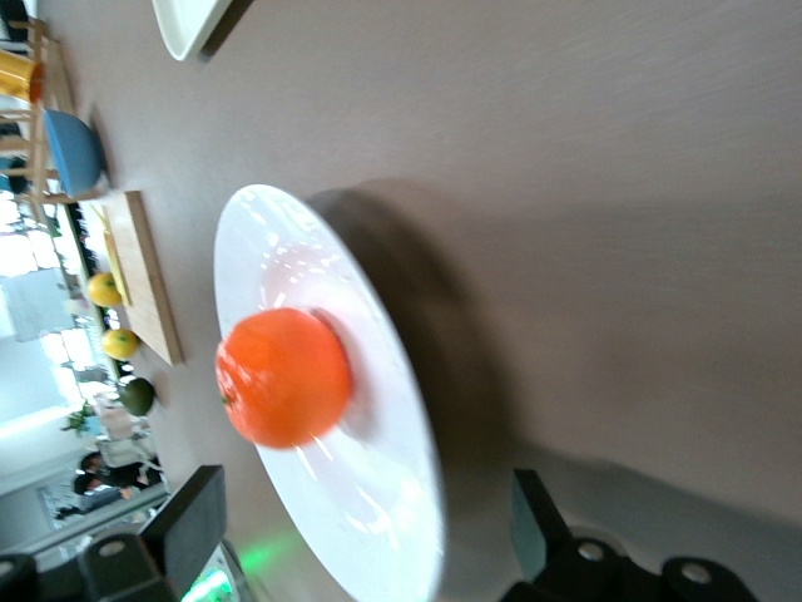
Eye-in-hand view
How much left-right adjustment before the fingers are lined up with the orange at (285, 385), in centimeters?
4.5 cm to the left
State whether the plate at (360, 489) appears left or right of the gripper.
left
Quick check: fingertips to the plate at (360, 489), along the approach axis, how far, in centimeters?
about 10.0 cm
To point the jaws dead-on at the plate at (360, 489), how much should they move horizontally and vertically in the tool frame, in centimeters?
1.3 cm to the left, 5.6 cm down
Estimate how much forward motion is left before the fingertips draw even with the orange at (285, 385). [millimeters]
about 67 mm
